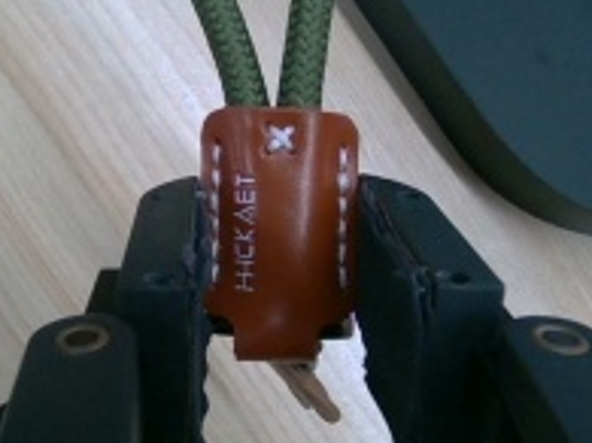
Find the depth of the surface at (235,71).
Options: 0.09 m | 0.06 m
0.09 m

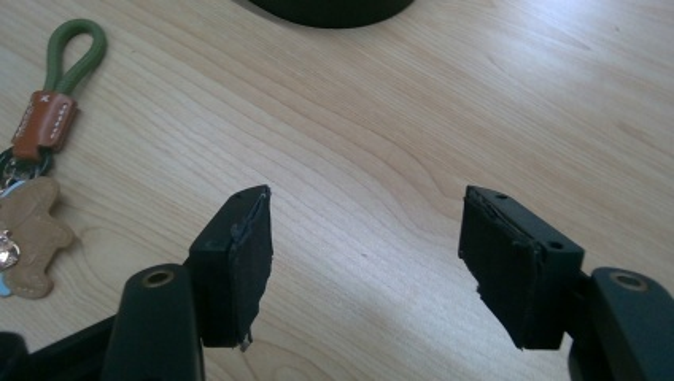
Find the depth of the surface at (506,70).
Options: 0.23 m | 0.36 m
0.23 m

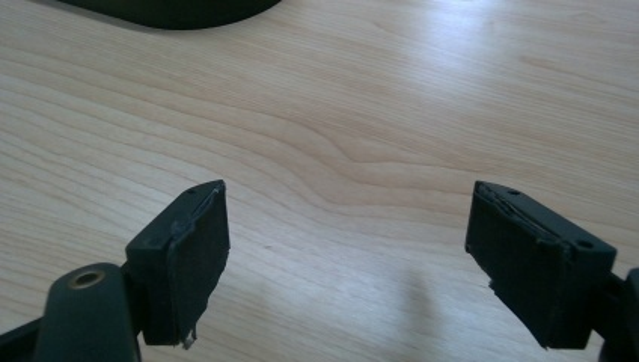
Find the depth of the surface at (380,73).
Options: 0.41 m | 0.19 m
0.19 m

